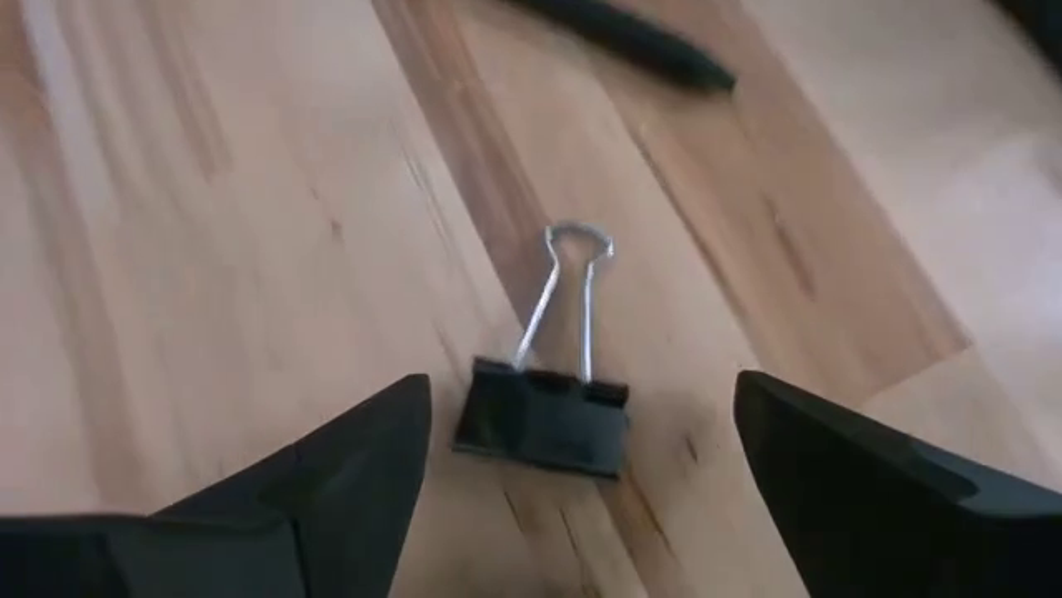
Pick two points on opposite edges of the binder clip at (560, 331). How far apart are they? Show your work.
Physical size ≈ 5.4 cm
Edge pixels: (535, 464), (582, 224)
Size in the image = √((582 − 535)² + (464 − 224)²) = 245 px
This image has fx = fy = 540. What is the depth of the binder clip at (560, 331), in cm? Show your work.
Depth = focal length × physical size ÷ size in the image = 540 × 5.4 ÷ 245 = 11.9 cm
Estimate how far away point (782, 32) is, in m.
0.135
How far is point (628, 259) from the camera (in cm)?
12.3
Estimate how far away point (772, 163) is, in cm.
12.7
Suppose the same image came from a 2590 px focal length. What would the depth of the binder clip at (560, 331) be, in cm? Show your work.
Depth = focal length × physical size ÷ size in the image = 2590 × 5.4 ÷ 245 = 57.1 cm
